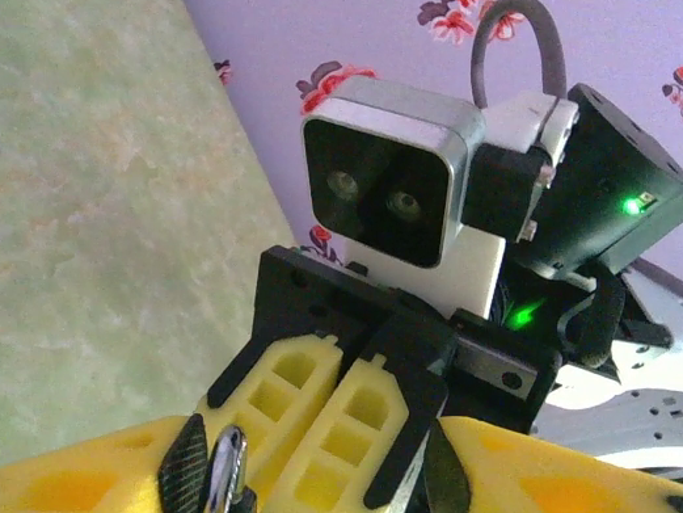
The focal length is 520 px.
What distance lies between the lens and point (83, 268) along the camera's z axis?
34.9 cm

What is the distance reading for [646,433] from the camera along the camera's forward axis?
0.404 m

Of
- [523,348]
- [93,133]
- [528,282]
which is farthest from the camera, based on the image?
[93,133]

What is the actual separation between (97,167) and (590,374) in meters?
0.375

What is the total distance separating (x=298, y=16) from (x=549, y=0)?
1.109ft

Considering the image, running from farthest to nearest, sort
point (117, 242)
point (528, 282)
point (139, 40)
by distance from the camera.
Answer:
point (139, 40) > point (117, 242) > point (528, 282)

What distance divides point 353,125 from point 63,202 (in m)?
0.309

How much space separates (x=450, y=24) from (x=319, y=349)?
66.5 cm

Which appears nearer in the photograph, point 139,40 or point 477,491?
point 477,491

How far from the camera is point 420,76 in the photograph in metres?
0.717

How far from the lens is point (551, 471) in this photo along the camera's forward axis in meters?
0.072

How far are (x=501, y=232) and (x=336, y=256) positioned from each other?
0.655 metres

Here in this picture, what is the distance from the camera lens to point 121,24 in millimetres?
530

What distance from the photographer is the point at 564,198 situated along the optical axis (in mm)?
197

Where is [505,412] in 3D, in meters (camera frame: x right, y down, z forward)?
(0.051, 0.049, 0.164)

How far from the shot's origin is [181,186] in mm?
513

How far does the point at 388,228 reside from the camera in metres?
0.143

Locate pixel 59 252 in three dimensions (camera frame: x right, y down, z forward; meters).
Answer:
(-0.191, -0.003, 0.336)

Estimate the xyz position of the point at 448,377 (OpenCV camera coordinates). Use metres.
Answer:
(0.034, 0.038, 0.167)

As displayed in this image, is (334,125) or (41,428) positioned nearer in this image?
(334,125)

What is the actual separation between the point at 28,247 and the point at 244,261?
0.898 feet

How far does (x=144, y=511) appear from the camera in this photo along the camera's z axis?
0.063 metres

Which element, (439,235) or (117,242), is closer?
(439,235)
